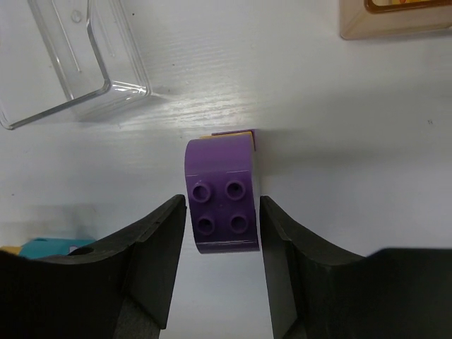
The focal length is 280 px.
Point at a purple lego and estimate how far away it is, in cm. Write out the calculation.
Pixel: (219, 162)
Edges: (217, 137), (224, 252)
Size in the image = √((224 − 217)² + (252 − 137)²) = 115 px
Actual size ≈ 5.7 cm
Depth = focal length × actual size / size in the image = 280 × 5.7 / 115 = 13.9 cm
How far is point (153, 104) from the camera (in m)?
0.223
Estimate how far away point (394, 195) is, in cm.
21.2
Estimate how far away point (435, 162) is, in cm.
20.4
